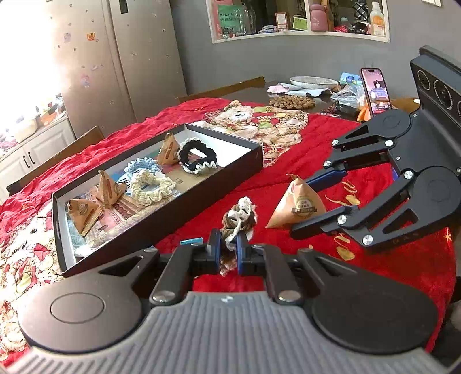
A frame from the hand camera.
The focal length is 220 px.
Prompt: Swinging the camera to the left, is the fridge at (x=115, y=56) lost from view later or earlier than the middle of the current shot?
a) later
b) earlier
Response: a)

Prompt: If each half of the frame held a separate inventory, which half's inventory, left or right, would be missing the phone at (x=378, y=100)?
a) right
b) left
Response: b)

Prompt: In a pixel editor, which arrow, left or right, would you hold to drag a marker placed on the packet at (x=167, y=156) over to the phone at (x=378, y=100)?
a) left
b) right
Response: b)

